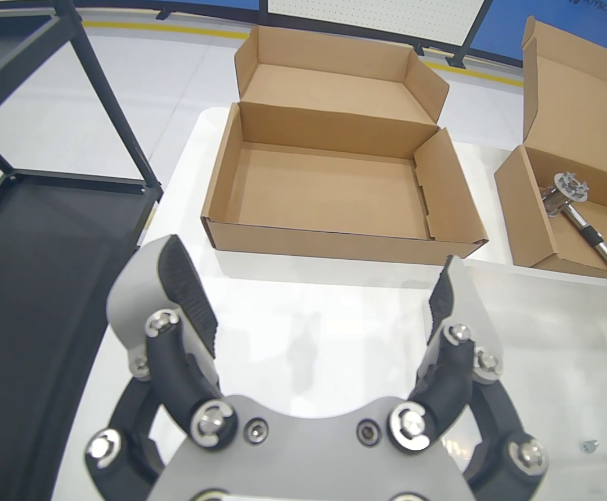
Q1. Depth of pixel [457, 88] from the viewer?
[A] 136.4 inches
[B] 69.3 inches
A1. [B] 69.3 inches

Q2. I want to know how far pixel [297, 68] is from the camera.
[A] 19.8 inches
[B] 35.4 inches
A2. [A] 19.8 inches

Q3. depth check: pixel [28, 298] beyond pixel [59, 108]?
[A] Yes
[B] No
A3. [B] No

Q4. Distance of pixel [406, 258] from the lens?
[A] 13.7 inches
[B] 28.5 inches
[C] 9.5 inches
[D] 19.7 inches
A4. [A] 13.7 inches

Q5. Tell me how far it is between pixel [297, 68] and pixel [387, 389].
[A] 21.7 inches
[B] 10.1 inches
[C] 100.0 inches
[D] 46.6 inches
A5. [A] 21.7 inches

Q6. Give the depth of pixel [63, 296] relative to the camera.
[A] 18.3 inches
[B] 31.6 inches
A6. [A] 18.3 inches

